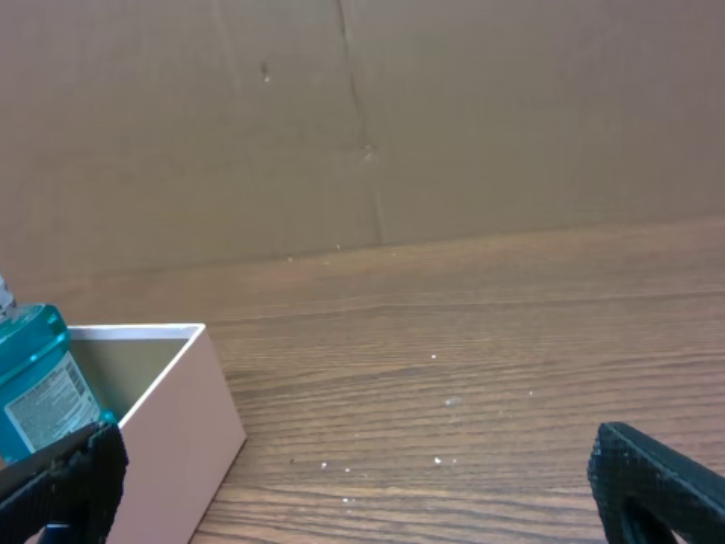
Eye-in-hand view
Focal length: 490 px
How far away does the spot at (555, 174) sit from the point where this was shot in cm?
56.1
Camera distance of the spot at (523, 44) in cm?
50.3
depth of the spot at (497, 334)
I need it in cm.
42.7
